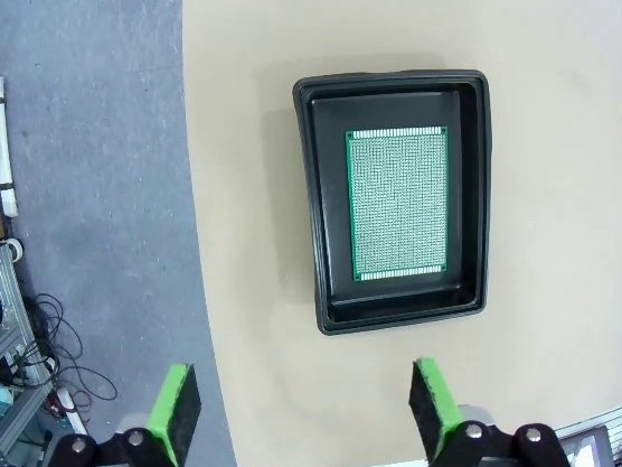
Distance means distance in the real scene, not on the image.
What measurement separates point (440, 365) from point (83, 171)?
3.947 feet

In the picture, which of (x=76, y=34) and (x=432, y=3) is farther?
(x=76, y=34)

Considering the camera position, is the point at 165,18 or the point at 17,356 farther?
the point at 17,356

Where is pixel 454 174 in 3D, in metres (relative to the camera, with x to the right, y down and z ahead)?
(0.113, -0.047, 0.302)

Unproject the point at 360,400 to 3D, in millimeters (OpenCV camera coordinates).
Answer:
(49, 162, 368)

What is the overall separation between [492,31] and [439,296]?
8.75 inches

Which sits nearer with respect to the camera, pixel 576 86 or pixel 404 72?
pixel 404 72

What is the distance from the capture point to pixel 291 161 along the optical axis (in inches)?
11.65

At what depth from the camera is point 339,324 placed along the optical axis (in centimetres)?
30.8

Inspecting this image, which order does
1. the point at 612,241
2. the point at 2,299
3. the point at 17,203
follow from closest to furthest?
the point at 612,241
the point at 2,299
the point at 17,203

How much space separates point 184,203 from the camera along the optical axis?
1190 mm

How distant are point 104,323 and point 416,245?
133.0 cm

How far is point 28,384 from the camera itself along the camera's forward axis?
3.834 feet

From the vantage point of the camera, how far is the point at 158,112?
110.2 centimetres

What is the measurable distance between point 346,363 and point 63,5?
4.389 feet

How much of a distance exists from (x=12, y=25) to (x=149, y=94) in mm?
622

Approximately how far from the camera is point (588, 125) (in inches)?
11.63

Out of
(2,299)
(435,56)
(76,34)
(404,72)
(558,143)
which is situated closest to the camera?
(404,72)

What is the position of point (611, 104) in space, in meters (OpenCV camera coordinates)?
(0.282, -0.123, 0.289)

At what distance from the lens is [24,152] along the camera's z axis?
1104 millimetres

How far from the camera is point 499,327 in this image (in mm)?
352

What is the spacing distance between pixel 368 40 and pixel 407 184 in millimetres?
113

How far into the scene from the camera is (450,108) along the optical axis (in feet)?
0.94
